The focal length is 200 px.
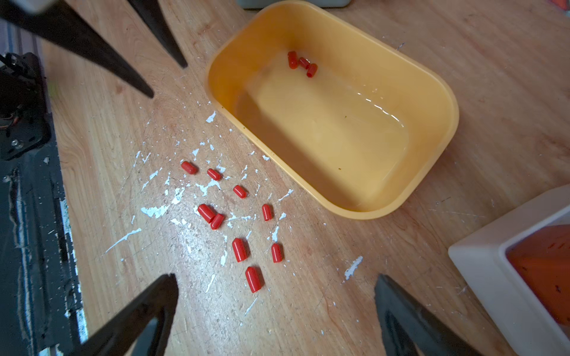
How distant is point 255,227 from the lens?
237 mm

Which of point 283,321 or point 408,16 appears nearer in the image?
point 283,321

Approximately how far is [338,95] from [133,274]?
334 mm

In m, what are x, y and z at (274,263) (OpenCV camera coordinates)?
(-0.005, 0.094, 0.223)

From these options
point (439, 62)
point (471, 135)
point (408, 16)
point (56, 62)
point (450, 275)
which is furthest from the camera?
point (56, 62)

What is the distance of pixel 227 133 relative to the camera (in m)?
0.28

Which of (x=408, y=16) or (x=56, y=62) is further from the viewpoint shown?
(x=56, y=62)

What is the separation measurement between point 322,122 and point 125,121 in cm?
29.7

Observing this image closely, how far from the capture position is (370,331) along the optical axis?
19.5 cm

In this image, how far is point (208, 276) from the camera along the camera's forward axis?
0.747 feet

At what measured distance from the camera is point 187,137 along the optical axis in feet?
0.93

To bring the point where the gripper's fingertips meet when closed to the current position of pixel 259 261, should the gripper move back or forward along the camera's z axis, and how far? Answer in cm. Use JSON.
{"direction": "forward", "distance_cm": 13.1}

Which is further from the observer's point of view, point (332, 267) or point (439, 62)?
point (439, 62)

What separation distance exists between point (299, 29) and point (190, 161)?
0.23 meters

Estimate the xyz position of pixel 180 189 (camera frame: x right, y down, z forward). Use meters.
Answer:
(-0.130, 0.018, 0.263)

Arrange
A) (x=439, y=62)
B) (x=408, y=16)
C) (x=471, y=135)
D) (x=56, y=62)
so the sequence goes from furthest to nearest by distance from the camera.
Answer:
(x=56, y=62) > (x=408, y=16) > (x=439, y=62) > (x=471, y=135)

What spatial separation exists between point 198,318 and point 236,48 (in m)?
0.30

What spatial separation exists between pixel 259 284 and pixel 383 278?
159 millimetres

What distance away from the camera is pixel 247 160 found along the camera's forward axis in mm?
263

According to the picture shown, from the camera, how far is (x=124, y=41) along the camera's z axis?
360 millimetres

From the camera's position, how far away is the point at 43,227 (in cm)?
27.0

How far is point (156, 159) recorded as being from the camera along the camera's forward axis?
28.0 cm

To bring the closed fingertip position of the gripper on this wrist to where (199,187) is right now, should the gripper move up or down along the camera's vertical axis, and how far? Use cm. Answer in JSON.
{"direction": "up", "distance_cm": 3.4}

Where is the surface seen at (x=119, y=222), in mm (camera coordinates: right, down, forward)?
(-208, 59, 259)

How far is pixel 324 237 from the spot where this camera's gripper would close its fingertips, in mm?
140

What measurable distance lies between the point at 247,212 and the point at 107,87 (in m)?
0.32

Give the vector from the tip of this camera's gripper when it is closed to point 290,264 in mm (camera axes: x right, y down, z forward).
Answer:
(12, 43, 126)
